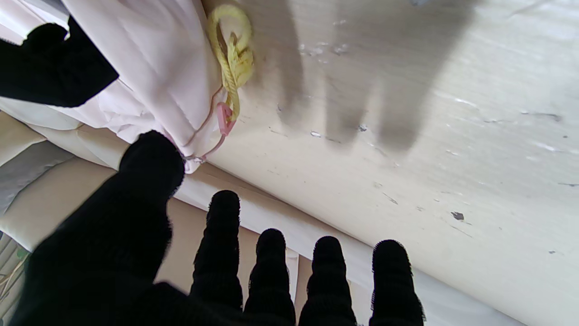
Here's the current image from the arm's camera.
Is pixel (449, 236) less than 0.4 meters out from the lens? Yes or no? yes
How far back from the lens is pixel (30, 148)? The camera is separated from pixel (30, 148) by 0.641 meters.
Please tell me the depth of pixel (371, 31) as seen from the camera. The depth of pixel (371, 31) is 0.102 meters.
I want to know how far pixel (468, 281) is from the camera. Relative to the camera, pixel (468, 281) sits at a depth of 0.334 meters.
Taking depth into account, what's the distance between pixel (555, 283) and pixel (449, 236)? Between pixel (555, 283) and pixel (449, 236), the distance is 0.082 meters.
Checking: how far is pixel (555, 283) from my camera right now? From the viewpoint of this photo, pixel (555, 283) is 0.202 meters away.
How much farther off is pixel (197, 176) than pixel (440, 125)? Pixel (197, 176) is farther from the camera than pixel (440, 125) by 0.370 meters.
